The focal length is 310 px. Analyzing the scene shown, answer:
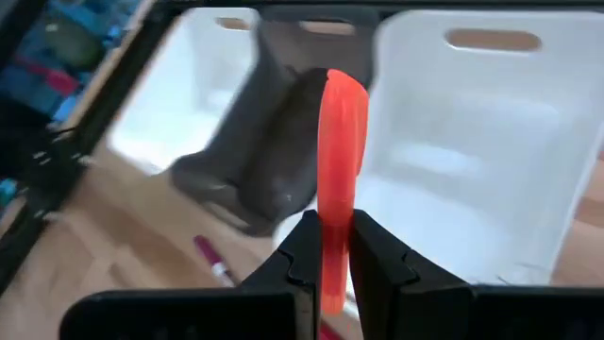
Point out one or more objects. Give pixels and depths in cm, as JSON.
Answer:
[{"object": "orange marker", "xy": [341, 142], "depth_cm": 8.8}]

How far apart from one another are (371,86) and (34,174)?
1.859ft

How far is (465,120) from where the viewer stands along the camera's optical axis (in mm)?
244

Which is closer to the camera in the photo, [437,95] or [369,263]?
[369,263]

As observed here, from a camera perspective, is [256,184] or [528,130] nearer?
[528,130]

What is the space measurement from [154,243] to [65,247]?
0.207 meters

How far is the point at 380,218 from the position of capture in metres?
0.252

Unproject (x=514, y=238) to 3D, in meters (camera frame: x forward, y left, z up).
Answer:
(0.203, -0.139, -0.046)

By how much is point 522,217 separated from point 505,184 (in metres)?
0.025

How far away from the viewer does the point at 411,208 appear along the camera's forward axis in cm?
24.3

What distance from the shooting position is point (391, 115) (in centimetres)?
26.6

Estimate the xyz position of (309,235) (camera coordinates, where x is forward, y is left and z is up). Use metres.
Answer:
(0.083, -0.001, -0.018)

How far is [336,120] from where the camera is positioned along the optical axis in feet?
0.284

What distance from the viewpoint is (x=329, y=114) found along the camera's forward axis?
0.087 meters

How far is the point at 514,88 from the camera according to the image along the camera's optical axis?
21.8cm

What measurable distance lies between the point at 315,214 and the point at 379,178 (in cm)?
17.3

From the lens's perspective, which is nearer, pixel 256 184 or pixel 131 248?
pixel 256 184

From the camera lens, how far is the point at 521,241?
20.1cm
